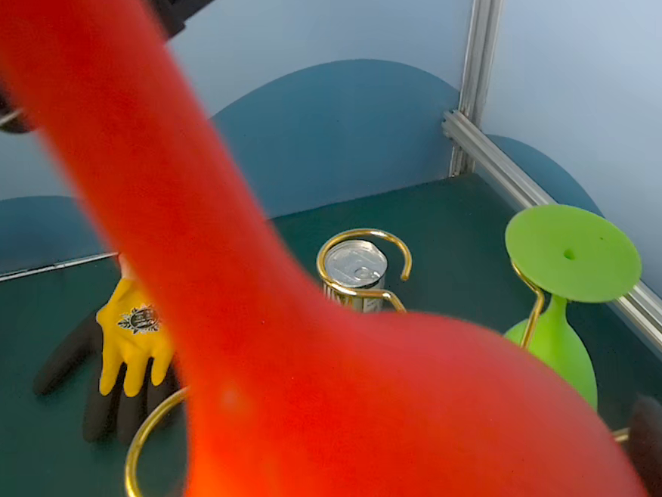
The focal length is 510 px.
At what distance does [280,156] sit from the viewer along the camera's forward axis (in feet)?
2.627

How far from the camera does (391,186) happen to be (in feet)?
2.938

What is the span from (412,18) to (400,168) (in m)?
0.246

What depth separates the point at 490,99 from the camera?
0.804 m

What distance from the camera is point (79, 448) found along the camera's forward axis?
22.06 inches

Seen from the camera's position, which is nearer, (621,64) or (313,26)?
(621,64)

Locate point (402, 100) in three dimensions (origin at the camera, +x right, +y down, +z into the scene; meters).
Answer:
(0.118, -0.228, 0.800)

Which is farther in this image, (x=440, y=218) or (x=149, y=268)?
(x=440, y=218)

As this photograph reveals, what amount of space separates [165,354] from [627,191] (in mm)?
553

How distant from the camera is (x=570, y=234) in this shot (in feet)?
0.929

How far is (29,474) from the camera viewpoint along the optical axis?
1.798ft

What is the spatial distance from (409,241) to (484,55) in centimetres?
31.3

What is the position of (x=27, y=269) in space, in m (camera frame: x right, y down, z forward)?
(-0.394, 0.013, 0.799)

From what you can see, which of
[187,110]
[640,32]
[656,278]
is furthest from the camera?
[656,278]

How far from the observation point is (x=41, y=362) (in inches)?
24.91

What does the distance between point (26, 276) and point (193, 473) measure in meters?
0.735

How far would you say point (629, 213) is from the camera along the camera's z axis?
58.5 cm

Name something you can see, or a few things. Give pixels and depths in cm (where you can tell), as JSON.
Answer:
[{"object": "can", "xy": [354, 269], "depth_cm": 62.6}, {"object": "green wine glass", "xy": [568, 269]}]
